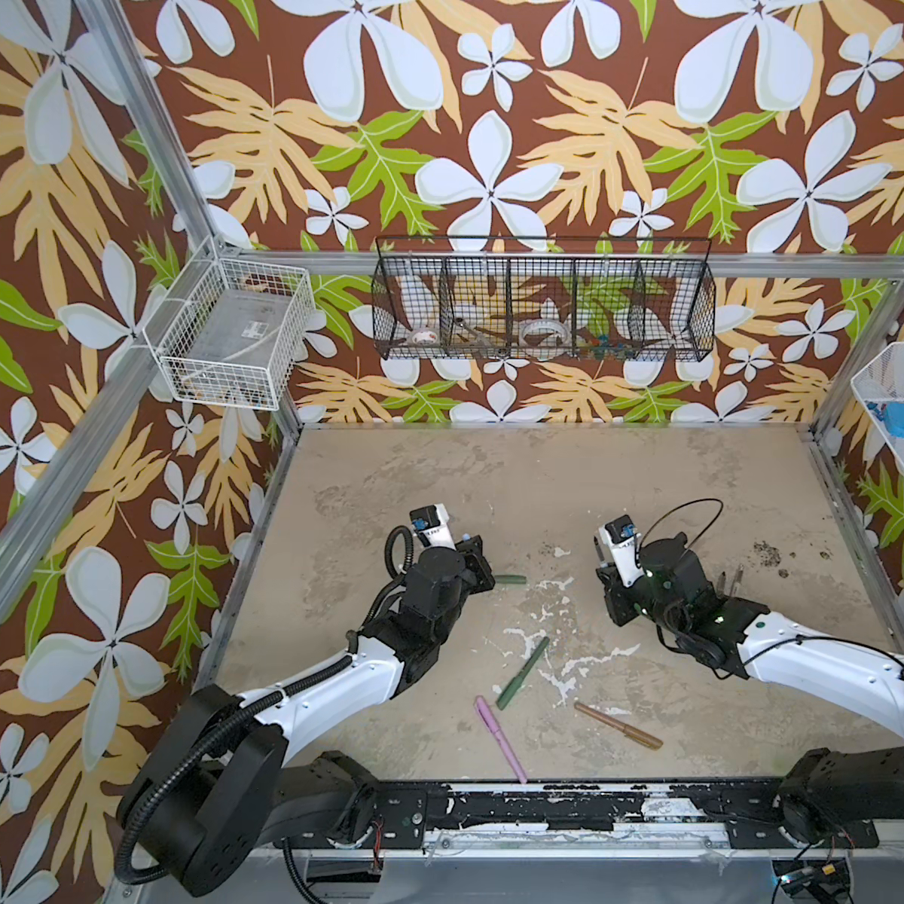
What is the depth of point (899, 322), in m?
1.012
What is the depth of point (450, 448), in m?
1.189
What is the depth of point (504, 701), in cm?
85.3
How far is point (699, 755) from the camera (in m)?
0.808
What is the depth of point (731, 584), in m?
0.981
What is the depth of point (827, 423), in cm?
122.7
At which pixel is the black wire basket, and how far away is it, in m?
(512, 297), 0.985 m
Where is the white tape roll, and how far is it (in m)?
(549, 335), 1.094 m
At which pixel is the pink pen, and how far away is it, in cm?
(481, 703), 84.7 cm
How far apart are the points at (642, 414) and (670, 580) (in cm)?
67.2
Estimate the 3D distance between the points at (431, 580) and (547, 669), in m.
0.347
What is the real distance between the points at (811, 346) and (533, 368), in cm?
56.0
